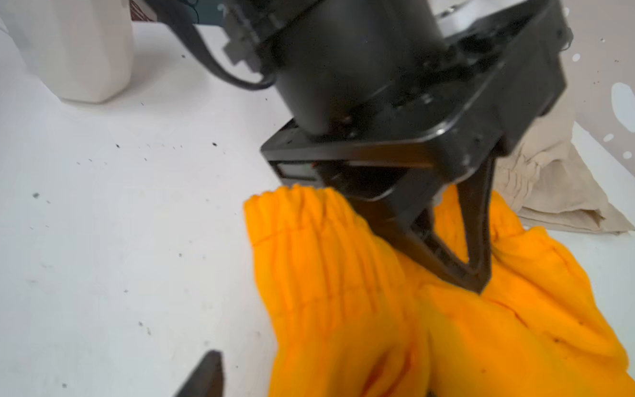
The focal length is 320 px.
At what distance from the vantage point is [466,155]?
0.236ft

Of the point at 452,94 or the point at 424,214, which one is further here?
the point at 424,214

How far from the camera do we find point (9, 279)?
17.8cm

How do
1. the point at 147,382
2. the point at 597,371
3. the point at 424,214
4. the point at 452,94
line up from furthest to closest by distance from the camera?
the point at 147,382 → the point at 597,371 → the point at 424,214 → the point at 452,94

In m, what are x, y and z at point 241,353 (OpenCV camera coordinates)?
(-0.045, 0.085, 0.193)

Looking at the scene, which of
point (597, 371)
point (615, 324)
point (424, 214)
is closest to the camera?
point (424, 214)

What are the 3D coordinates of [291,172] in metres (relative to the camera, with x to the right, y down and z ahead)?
(-0.011, -0.010, 0.132)

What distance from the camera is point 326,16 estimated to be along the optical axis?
83mm

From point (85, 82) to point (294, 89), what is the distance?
230 millimetres

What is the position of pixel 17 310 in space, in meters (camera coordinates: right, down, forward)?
(-0.164, 0.057, 0.172)

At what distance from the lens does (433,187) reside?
4.12 inches

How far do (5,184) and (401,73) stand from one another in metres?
0.259

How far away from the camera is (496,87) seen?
0.252 ft

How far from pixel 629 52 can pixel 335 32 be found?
1.839 feet

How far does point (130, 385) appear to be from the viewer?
170 mm

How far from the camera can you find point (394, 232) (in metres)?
0.105

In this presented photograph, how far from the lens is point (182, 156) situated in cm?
25.7

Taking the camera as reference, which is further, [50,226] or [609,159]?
[609,159]

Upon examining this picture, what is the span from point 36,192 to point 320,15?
0.759 feet

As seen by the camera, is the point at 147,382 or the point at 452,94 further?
the point at 147,382

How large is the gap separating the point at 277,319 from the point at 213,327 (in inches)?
5.12

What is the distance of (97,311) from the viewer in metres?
0.183

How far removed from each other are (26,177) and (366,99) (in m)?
0.245
